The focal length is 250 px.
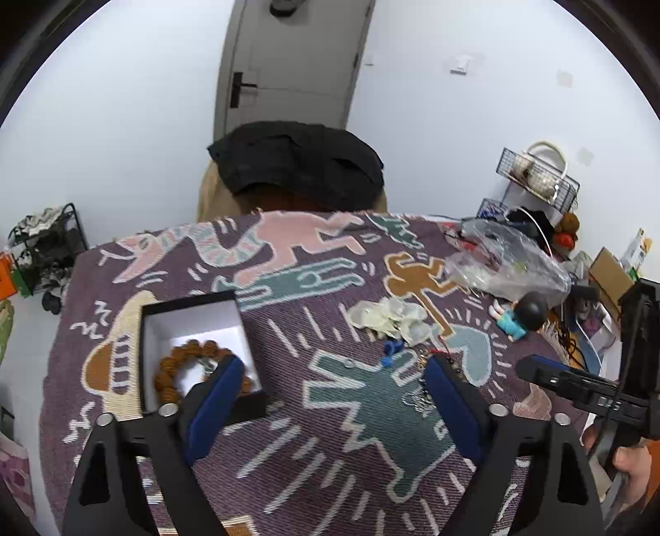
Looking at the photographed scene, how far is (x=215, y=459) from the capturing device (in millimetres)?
165

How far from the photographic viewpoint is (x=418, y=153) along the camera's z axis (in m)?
1.069

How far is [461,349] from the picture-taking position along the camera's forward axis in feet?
1.027

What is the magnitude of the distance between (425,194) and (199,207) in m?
0.981

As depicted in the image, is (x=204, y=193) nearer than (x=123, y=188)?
Yes

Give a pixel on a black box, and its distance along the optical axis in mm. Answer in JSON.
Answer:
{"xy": [162, 328], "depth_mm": 226}

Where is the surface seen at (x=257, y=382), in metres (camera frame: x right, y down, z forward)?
(-0.062, 0.078, 0.193)

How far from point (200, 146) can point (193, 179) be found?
222 millimetres

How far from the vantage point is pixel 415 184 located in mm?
1142

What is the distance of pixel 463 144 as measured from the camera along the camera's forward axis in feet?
2.743

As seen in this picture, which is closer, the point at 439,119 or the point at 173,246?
the point at 173,246

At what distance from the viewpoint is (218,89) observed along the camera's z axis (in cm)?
100.6

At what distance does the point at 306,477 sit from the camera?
172mm

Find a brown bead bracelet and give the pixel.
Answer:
(173, 369)

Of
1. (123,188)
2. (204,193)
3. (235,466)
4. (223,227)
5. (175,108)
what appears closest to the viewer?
(235,466)

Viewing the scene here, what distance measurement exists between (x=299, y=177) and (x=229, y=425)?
0.584m

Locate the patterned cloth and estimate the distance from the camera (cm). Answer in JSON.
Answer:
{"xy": [338, 445], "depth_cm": 20.0}

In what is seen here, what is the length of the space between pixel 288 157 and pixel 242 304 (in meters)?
0.429

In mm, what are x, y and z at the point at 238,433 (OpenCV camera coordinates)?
(-84, 132, 190)

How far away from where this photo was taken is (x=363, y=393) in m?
0.247
